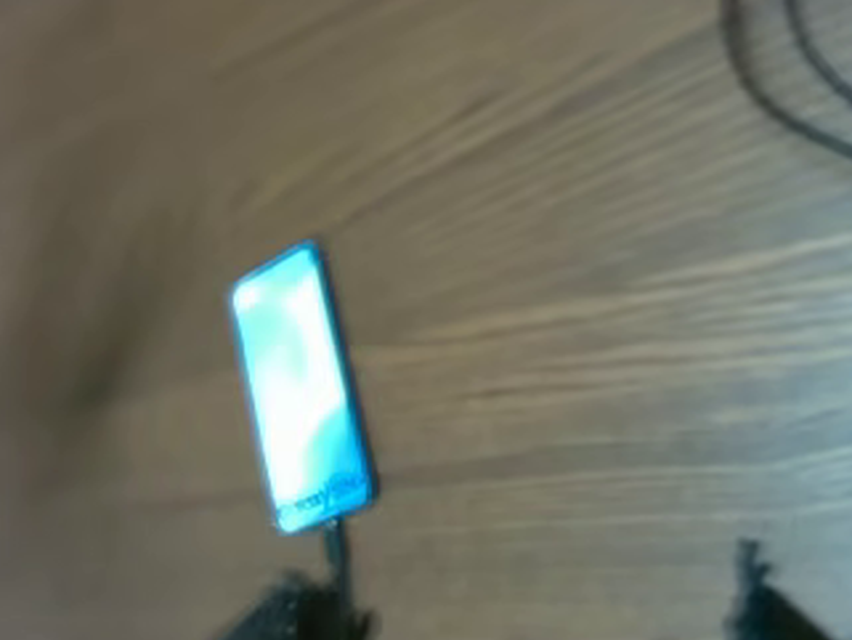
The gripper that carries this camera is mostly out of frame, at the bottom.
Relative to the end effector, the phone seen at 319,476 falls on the left.
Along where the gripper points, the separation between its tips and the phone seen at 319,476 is 13.1 in.
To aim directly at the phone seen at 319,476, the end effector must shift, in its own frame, down.
